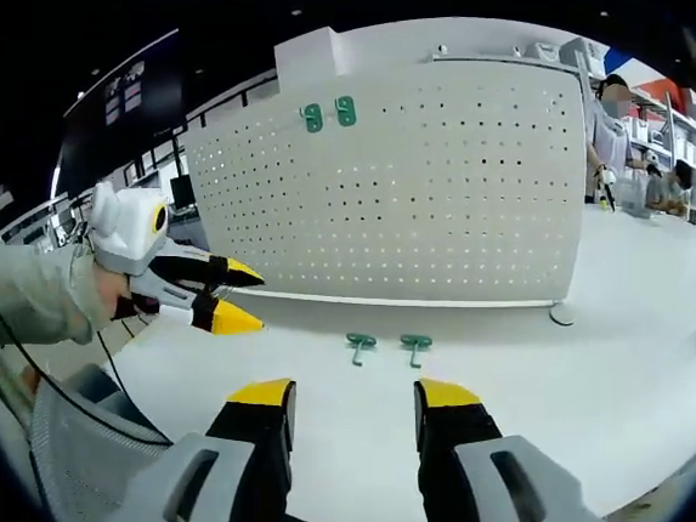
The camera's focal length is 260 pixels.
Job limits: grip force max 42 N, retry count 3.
Question: quick check: the spot at (x=337, y=203) or the pegboard seen at (x=433, y=194) closer to cam?
Answer: the pegboard seen at (x=433, y=194)

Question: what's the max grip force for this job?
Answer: 42 N

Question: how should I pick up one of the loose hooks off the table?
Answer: Close the fingertips gently on its wider green end, keeping the thin bent end clear so it can go into a hole.

Question: How far into the scene is the spot at (x=559, y=227), counting from the camera? Round it.
Answer: about 28 cm

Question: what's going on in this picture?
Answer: A wide-angle gripper view of a white table with a perforated board standing on it, green hooks around it, and a second hand-held gripper reaching in from the left.

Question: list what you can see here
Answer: A pegboard, green hooks, a white table, yellow-tipped grippers, a gray mesh bin, a wall-mounted screen and people in the background.

Question: Given 10 cm, is the spot at (x=499, y=372) nearer the camera than that?
Answer: no

